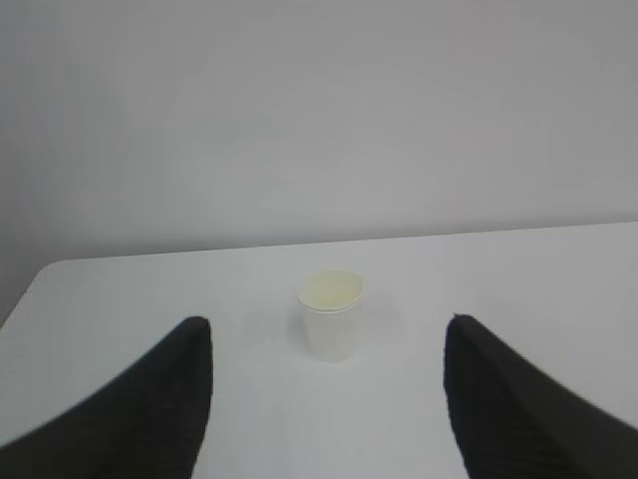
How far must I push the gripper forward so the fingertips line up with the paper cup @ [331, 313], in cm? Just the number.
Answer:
33.1
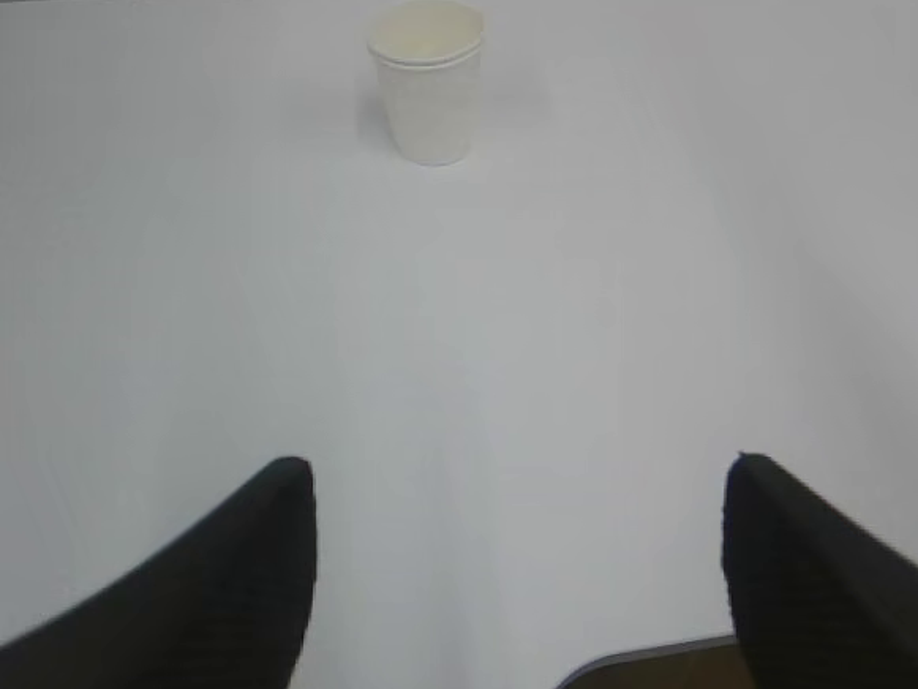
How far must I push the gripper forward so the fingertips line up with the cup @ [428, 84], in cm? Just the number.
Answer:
38.6
